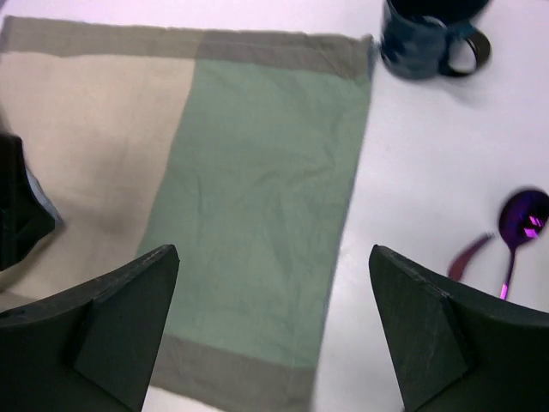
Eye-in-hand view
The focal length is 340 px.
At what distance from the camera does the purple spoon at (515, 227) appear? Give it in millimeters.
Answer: Roughly 294 millimetres.
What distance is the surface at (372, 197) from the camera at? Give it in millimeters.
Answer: Roughly 340 millimetres.
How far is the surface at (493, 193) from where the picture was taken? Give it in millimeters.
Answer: Roughly 319 millimetres.
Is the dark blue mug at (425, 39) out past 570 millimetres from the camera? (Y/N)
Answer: N.
